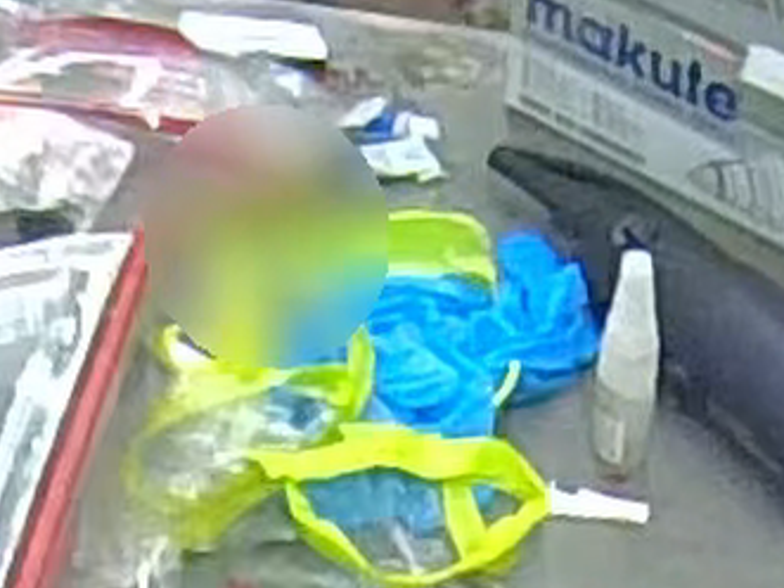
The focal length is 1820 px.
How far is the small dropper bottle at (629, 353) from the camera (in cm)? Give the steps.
Edge pixels: (632, 248), (617, 487)
True span ≈ 8.9 cm
Span in the image = √((632 − 617)² + (487 − 248)²) = 239 px
Distance from the camera = focal length × true span ÷ span in the image = 1820 × 8.9 ÷ 239 = 67.8 cm
